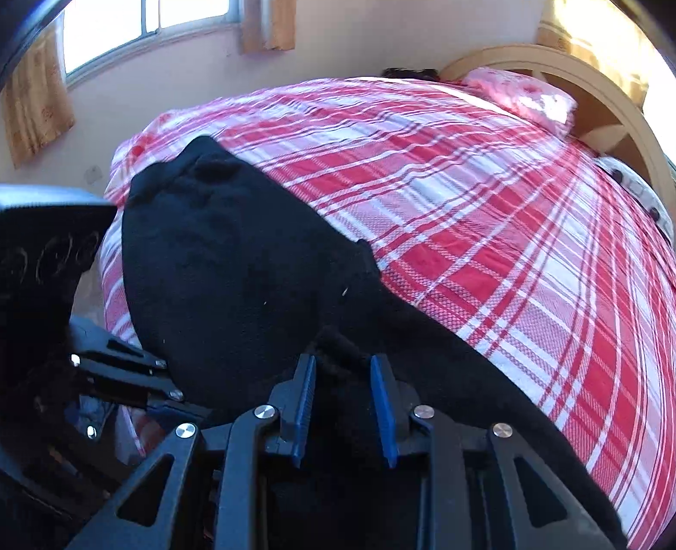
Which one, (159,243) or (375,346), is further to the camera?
(159,243)

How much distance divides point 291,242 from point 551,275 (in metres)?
0.225

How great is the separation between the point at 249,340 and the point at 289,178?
17.5 centimetres

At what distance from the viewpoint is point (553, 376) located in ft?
0.384

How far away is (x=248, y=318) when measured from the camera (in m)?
0.140

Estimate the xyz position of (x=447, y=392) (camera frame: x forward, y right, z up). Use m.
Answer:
(0.115, 0.055, -0.058)

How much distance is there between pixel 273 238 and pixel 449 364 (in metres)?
0.133

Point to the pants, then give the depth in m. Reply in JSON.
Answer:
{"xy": [234, 262], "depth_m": 0.162}

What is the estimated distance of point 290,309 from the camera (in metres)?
0.143

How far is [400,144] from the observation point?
1.073 feet

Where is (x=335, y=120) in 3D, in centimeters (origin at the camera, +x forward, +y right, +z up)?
(38.2, -0.4, 25.4)

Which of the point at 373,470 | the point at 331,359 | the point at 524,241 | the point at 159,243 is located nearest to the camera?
the point at 373,470

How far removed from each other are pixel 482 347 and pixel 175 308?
0.188 m

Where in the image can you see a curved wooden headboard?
(618, 106)

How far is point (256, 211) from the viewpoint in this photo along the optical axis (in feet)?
0.621

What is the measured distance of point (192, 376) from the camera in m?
0.120

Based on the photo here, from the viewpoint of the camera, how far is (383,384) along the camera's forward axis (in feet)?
0.282

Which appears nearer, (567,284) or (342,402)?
(342,402)

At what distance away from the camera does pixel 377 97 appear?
1.724 ft
